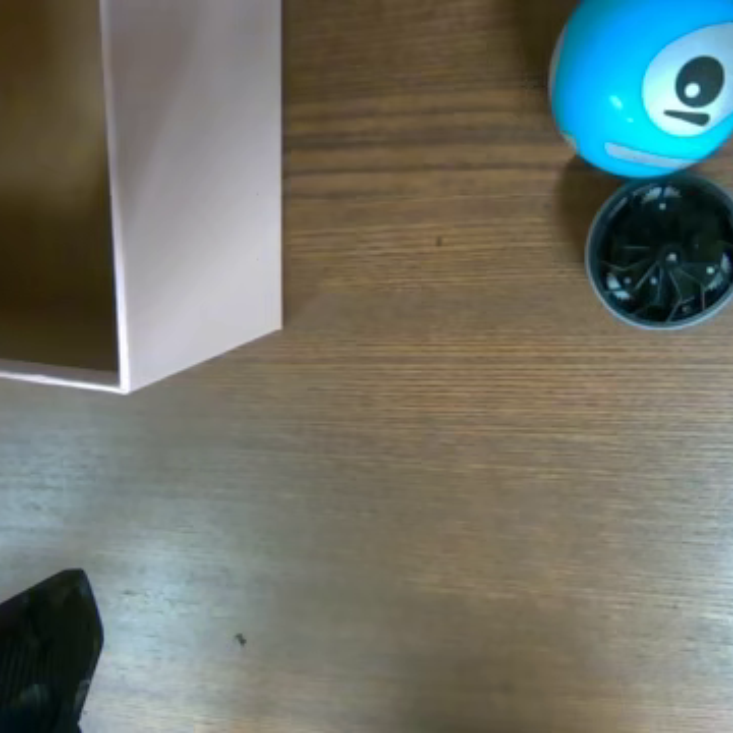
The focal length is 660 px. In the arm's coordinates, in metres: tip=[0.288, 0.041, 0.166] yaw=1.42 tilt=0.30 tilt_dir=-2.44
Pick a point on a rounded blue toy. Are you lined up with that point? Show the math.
Rounded blue toy: at (654, 78)
Where the gripper would land: (520, 351)
Gap right in the image: about 0.038 m
Gap up in the image: about 0.091 m
Image right, in the arm's axes = (cos(yaw), sin(yaw)) = (cos(1.42), sin(1.42)) = (0.150, 0.989)
Image up, in the arm's axes = (-sin(yaw), cos(yaw)) = (-0.989, 0.150)
Move = gap right * image right + gap up * image up = 0.038 * (0.150, 0.989) + 0.091 * (-0.989, 0.150) = (-0.084, 0.051) m
Goal = tip + move = (0.288, 0.041) + (-0.084, 0.051) = (0.204, 0.092) m
Length of the move = sqrt((-0.084)^2 + 0.051^2) = 0.098 m
Lined up (within 0.02 m)? 0.098 >= 0.02, so no
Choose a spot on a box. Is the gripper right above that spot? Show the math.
Box: at (25, 143)
Where the gripper would land: (520, 351)
Gap right in the image: about -0.223 m
Gap up in the image: about 0.085 m
Image right, in the arm's axes = (cos(yaw), sin(yaw)) = (cos(1.42), sin(1.42)) = (0.150, 0.989)
Image up, in the arm's axes = (-sin(yaw), cos(yaw)) = (-0.989, 0.150)
Move = gap right * image right + gap up * image up = -0.223 * (0.150, 0.989) + 0.085 * (-0.989, 0.150) = (-0.118, -0.208) m
Goal = tip + move = (0.288, 0.041) + (-0.118, -0.208) = (0.170, -0.167) m
Length of the move = sqrt((-0.118)^2 + (-0.208)^2) = 0.239 m
Lined up (within 0.02 m)? 0.239 >= 0.02, so no
